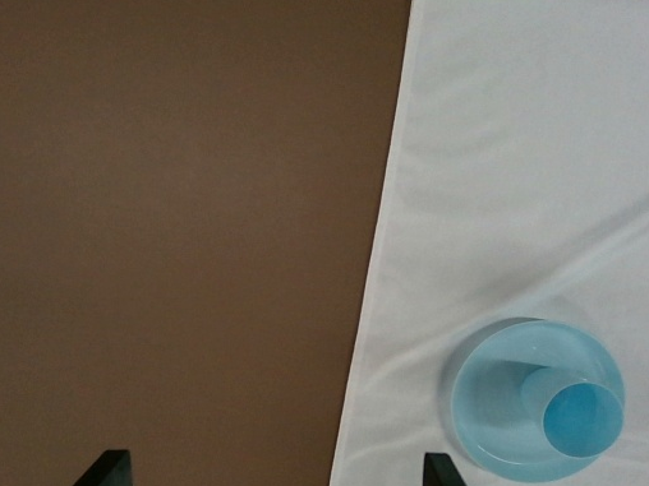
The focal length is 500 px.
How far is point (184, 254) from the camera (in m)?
0.547
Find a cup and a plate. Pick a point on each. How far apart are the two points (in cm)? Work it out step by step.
Cup: at (584, 417), depth ~ 47.2 cm
Plate: at (489, 405), depth ~ 54.9 cm
Difference in the image plane ~ 6.3 cm
Depth difference = 54.9 - 47.2 = 7.7 cm
Straight-line distance = sqrt(difference in the image plane**2 + depth difference**2) = sqrt(6.3**2 + 7.7**2) = 9.9 cm
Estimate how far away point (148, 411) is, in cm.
57.5
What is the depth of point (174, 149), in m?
0.531
